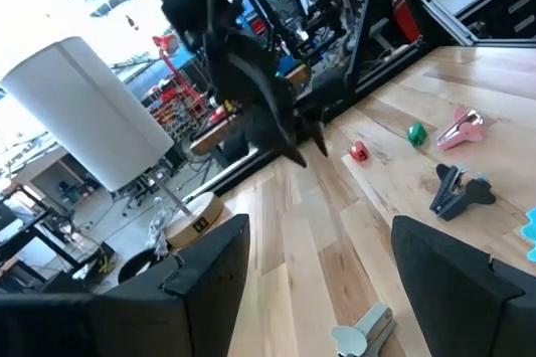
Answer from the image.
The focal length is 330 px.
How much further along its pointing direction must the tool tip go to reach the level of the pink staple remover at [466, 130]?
28.0 cm
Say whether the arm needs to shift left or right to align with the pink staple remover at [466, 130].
right
